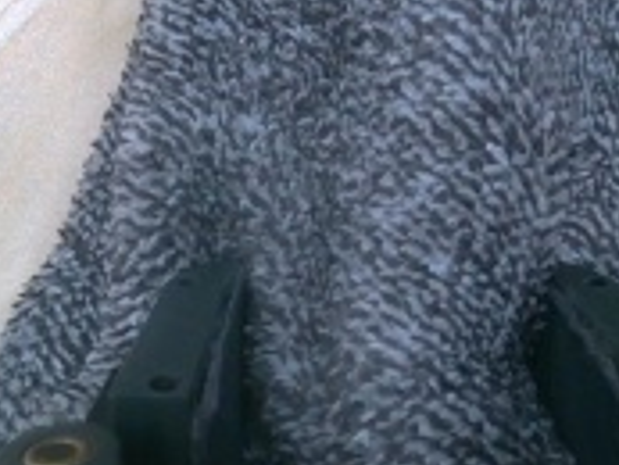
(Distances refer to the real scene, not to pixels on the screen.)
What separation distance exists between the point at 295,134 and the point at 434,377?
3.9cm

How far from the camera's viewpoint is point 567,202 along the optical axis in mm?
105

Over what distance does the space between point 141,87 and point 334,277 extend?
4.0cm

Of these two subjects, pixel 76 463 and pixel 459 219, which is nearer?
pixel 76 463

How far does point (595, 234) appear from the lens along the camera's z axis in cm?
10.5

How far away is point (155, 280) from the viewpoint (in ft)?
0.327

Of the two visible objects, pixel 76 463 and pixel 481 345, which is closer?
pixel 76 463

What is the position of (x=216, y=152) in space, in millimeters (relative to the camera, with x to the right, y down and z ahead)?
(-13, -11, 108)

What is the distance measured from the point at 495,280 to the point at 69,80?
0.275ft

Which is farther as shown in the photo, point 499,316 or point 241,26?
point 241,26

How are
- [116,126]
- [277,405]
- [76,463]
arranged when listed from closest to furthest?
1. [76,463]
2. [277,405]
3. [116,126]

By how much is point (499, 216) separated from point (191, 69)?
4.8cm

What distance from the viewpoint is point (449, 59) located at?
0.337 feet

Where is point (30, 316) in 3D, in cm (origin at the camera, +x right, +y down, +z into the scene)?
(-3.6, 1.1, 9.9)

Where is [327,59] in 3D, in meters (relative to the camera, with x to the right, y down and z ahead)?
(0.003, -0.024, 0.111)

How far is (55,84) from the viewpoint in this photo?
137mm

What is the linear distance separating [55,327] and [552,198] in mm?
67

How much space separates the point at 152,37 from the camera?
0.373 feet

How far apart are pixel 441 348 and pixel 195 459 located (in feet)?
0.110

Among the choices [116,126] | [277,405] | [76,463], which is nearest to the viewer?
[76,463]

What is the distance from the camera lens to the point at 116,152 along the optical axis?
0.109 meters

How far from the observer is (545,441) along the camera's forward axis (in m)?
0.089

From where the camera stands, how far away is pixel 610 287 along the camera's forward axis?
93 millimetres
